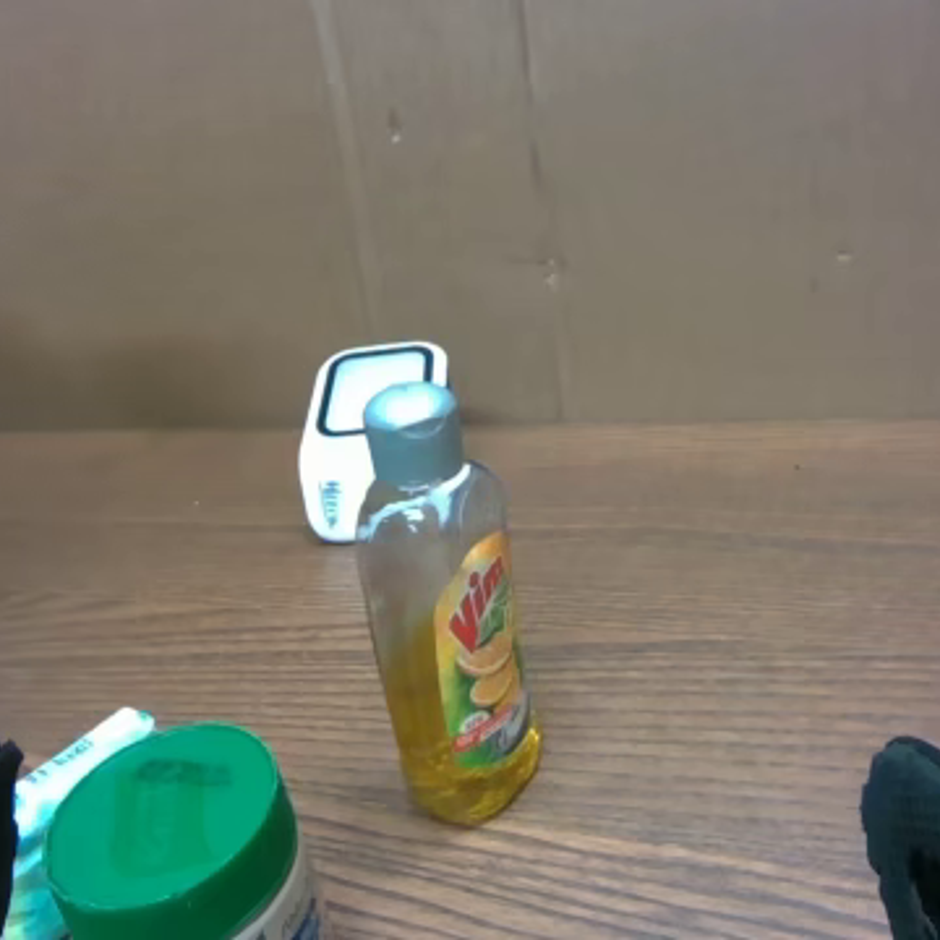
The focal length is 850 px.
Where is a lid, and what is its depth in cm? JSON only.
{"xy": [171, 836], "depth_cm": 22.7}
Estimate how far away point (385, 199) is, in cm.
62.0
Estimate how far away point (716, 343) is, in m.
0.59
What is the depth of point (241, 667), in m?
0.43
